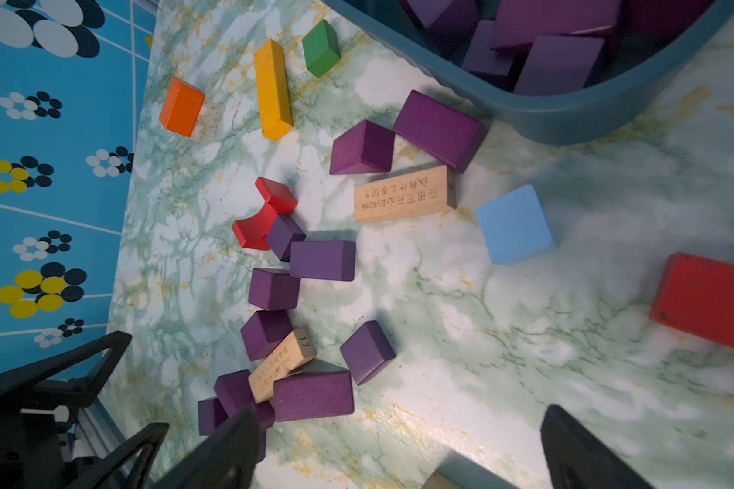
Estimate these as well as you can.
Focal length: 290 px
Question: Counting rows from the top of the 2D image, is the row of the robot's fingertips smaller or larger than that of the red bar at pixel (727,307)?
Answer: Larger

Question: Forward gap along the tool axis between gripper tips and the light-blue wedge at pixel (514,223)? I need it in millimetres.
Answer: 72 mm

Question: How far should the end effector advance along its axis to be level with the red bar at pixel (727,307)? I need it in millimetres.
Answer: 32 mm

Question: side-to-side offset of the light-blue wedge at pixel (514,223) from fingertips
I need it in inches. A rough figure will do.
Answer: 2 in right

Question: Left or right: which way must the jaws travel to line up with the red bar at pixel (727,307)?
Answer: Right

